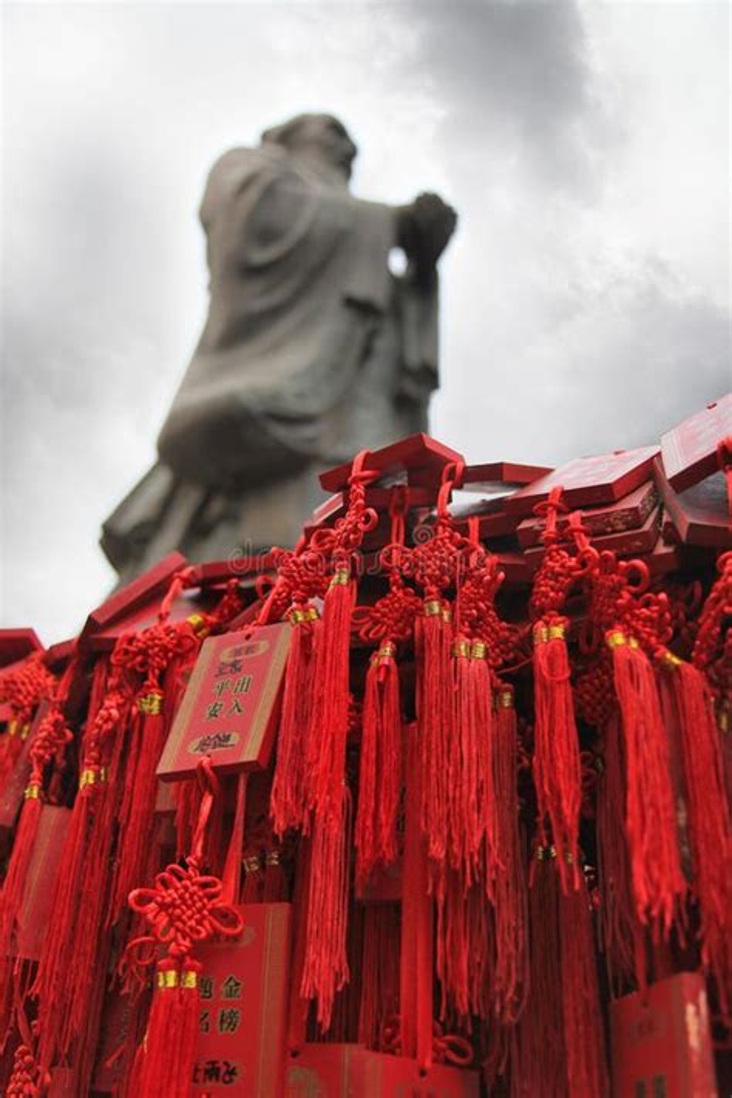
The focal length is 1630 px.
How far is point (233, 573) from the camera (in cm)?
106.2
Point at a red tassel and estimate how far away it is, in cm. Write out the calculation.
Position in the image: (79, 907)
Endpoints: (51, 1061), (113, 694)
Size in pixels = sqrt((113 - 51)**2 + (1061 - 694)**2) = 372 px
True size ~ 21.4 cm
Depth = focal length * true size / size in pixels = 1630 * 21.4 / 372 = 93.8 cm
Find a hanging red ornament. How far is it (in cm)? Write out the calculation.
Position in the image: (556, 695)
Endpoints: (550, 491), (565, 890)
Size in pixels = sqrt((565 - 550)**2 + (890 - 491)**2) = 399 px
True size ~ 20.3 cm
Depth = focal length * true size / size in pixels = 1630 * 20.3 / 399 = 82.9 cm
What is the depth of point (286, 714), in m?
0.875
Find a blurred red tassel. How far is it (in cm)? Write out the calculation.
Position in the image: (507, 868)
Endpoints: (504, 686), (510, 1020)
Size in pixels = sqrt((510 - 504)**2 + (1020 - 686)**2) = 334 px
True size ~ 16.8 cm
Depth = focal length * true size / size in pixels = 1630 * 16.8 / 334 = 82.0 cm
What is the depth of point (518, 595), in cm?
94.4
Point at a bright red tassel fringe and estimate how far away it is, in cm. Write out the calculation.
Position in the image: (646, 789)
Endpoints: (618, 632), (664, 931)
Size in pixels = sqrt((664 - 618)**2 + (931 - 632)**2) = 303 px
True size ~ 14.4 cm
Depth = focal length * true size / size in pixels = 1630 * 14.4 / 303 = 77.5 cm
